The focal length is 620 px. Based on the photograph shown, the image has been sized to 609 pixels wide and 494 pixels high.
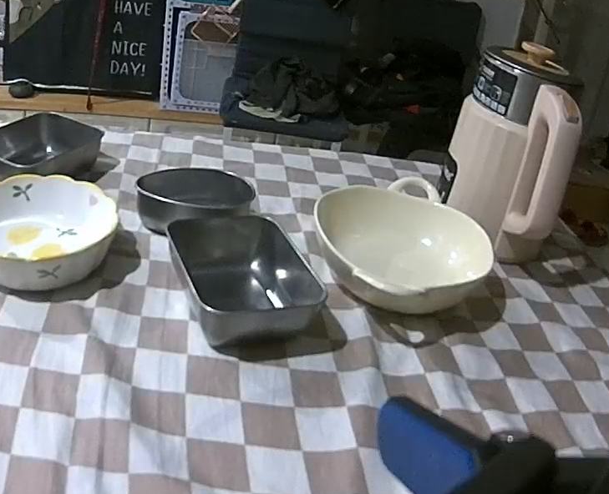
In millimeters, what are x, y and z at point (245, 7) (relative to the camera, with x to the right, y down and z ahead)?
(-173, -787, 1943)

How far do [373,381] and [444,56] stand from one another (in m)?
1.918

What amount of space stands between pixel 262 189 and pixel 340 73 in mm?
1508

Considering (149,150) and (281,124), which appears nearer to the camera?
(149,150)

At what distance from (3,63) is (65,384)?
6.804 ft

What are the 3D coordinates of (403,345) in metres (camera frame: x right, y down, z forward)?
(0.076, 0.073, 0.462)

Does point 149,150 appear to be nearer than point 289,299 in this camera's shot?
No

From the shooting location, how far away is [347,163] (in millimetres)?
766

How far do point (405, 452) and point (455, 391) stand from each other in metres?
0.322

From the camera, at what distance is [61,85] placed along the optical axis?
210.8 cm

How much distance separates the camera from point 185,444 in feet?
1.127

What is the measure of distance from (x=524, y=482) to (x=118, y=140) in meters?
0.669

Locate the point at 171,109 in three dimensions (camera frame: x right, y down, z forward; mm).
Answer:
(-471, -500, 2185)

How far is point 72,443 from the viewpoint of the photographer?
319 mm

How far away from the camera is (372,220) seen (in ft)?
1.782

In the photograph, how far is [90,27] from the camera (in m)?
2.022

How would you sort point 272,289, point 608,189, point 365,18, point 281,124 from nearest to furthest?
point 272,289, point 281,124, point 365,18, point 608,189

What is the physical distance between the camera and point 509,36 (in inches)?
87.84

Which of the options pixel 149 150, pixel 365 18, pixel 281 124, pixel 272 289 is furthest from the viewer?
pixel 365 18

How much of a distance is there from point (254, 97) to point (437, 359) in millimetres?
1523

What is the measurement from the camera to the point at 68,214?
503mm

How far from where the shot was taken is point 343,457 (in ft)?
1.182
